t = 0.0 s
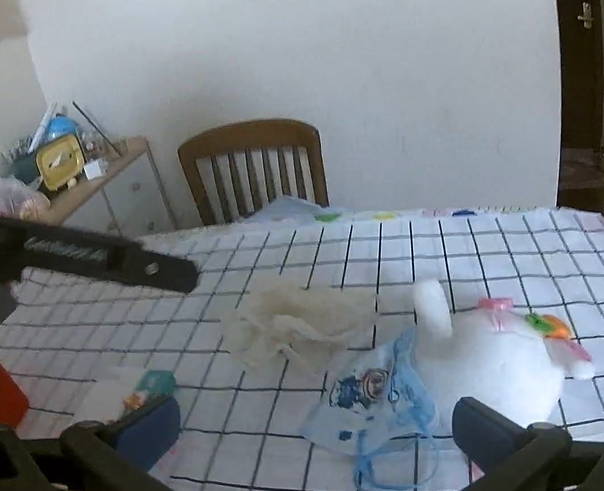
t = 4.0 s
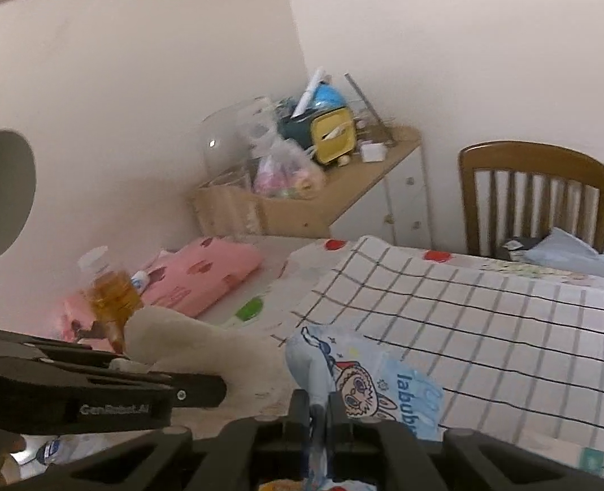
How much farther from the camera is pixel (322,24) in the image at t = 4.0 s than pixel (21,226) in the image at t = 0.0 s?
1063 millimetres
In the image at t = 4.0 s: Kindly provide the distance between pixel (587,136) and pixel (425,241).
607 millimetres
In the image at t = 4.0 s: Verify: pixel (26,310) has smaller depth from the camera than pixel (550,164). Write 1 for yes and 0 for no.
1
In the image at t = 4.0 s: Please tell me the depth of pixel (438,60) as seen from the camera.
1080 millimetres
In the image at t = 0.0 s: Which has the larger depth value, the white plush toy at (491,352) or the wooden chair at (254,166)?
The wooden chair
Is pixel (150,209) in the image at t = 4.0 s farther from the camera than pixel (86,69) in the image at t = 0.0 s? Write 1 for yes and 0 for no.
0
